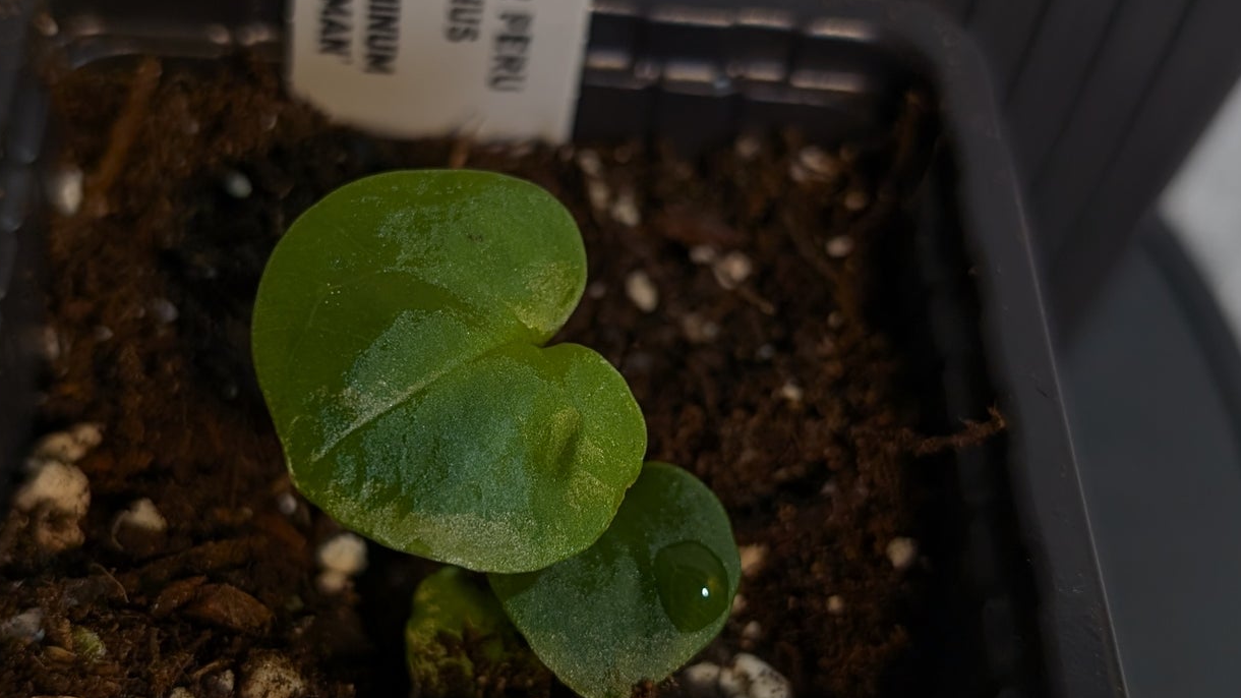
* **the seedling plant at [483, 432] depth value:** 6 inches
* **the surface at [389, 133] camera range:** 8 inches
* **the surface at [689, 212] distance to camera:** 8 inches
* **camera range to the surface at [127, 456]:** 7 inches
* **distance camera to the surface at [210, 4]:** 8 inches
